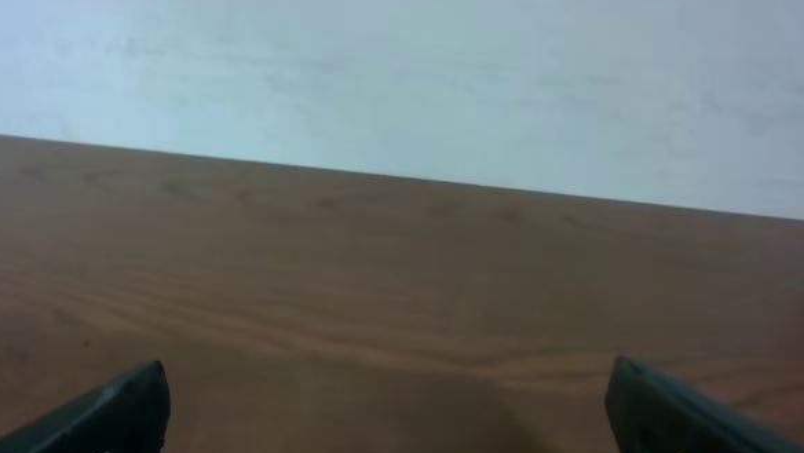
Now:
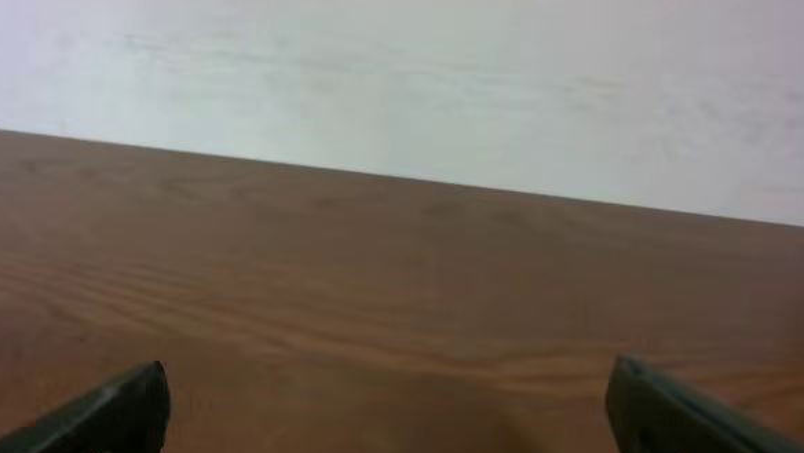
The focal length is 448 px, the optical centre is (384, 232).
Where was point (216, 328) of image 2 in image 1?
[219, 330]
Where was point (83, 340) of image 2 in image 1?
[87, 344]
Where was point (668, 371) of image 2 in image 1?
[670, 368]
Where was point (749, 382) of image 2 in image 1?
[752, 378]
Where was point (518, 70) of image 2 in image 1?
[517, 69]
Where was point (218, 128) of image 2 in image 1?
[218, 130]
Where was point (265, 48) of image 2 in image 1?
[264, 50]
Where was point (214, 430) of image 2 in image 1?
[217, 431]
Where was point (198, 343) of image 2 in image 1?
[202, 345]
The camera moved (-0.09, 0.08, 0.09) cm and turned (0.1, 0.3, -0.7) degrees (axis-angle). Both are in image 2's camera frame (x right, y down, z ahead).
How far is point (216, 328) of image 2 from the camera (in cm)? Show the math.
Same point in image 1: (219, 330)
Lens distortion: small
Corrected for the turn = (219, 330) rotated by (-0.1, -0.3, 0.7) degrees = (215, 329)
Disparity in x = 215 - 216 = -1 px, too small to triangulate
Depth by eye ≈ 34.0 cm
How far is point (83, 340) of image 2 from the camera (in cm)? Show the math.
Same point in image 1: (87, 344)
Lens distortion: small
Corrected for the turn = (87, 344) rotated by (-0.1, -0.3, 0.7) degrees = (82, 342)
Disparity in y = 342 - 340 = 2 px, too small to triangulate
Depth by eye ≈ 31.9 cm
